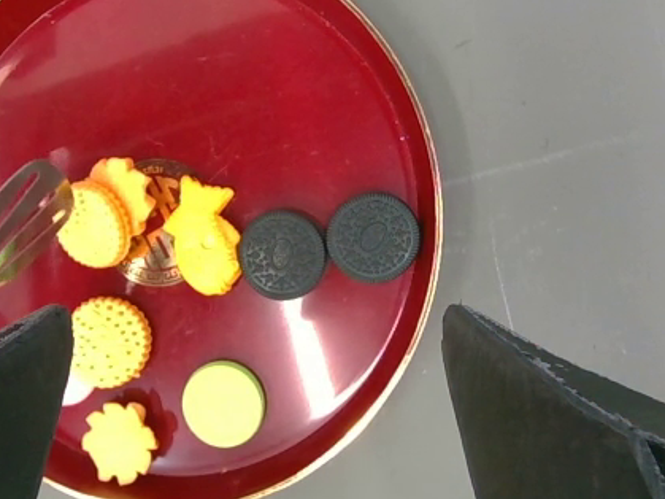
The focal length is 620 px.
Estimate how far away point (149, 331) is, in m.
0.338
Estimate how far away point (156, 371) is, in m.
0.342
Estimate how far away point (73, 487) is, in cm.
33.2
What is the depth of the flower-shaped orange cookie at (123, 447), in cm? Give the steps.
Real span ≈ 4.0 cm
Opposite edges: (102, 407), (137, 473)
Span in the image = √((137 - 102)² + (473 - 407)²) = 75 px
Distance from the camera = focal length × real span / span in the image = 620 × 4.0 / 75 = 33.1 cm
